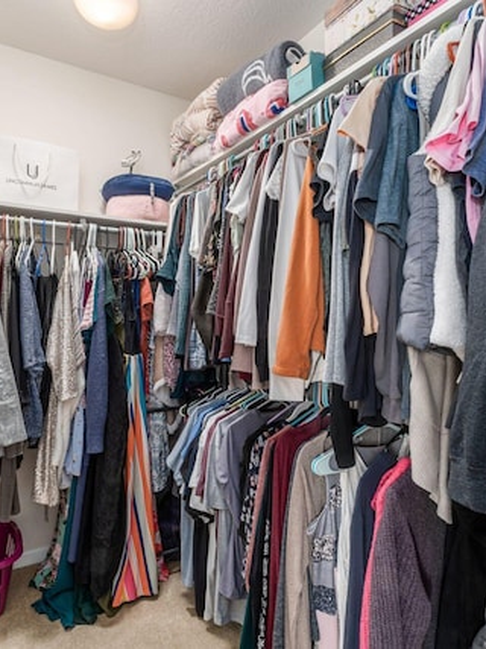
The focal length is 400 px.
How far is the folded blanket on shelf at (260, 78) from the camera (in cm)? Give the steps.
Edge pixels: (217, 103), (303, 49)
True size ~ 38.7 cm
Apparent size = sqrt((303 - 217)**2 + (103 - 49)**2) = 102 px
Distance from the camera = focal length * true size / apparent size = 400 * 38.7 / 102 = 151.8 cm
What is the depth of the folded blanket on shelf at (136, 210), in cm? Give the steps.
Edge pixels: (104, 204), (169, 210)
True size ~ 33.4 cm
Apparent size = sqrt((169 - 104)**2 + (210 - 204)**2) = 65 px
Distance from the camera = focal length * true size / apparent size = 400 * 33.4 / 65 = 205.5 cm
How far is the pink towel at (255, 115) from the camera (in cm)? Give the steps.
Edge pixels: (214, 140), (287, 90)
True size ~ 33.3 cm
Apparent size = sqrt((287 - 214)**2 + (140 - 90)**2) = 88 px
Distance from the camera = focal length * true size / apparent size = 400 * 33.3 / 88 = 151.4 cm
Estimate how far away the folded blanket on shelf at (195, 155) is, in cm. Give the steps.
Edge pixels: (172, 169), (212, 143)
True size ~ 24.0 cm
Apparent size = sqrt((212 - 172)**2 + (169 - 143)**2) = 48 px
Distance from the camera = focal length * true size / apparent size = 400 * 24.0 / 48 = 200.0 cm
